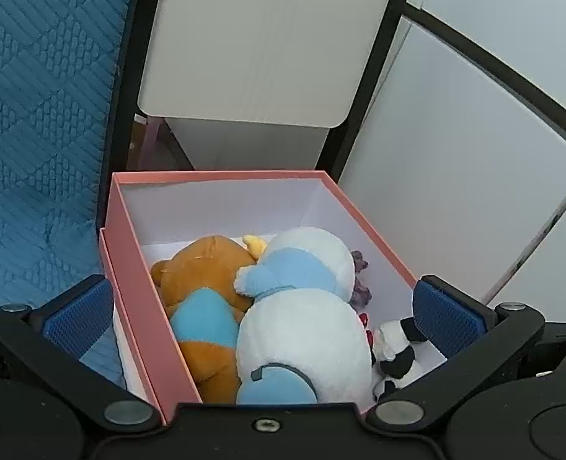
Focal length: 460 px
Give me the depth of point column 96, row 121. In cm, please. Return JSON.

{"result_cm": 48.9}

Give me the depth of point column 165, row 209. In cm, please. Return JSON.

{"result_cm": 54.9}

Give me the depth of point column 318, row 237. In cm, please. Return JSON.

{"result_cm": 47.2}

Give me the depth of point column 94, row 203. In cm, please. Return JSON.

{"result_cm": 55.7}

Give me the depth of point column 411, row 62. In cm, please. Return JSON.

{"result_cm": 65.7}

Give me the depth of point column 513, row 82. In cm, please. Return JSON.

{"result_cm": 51.8}

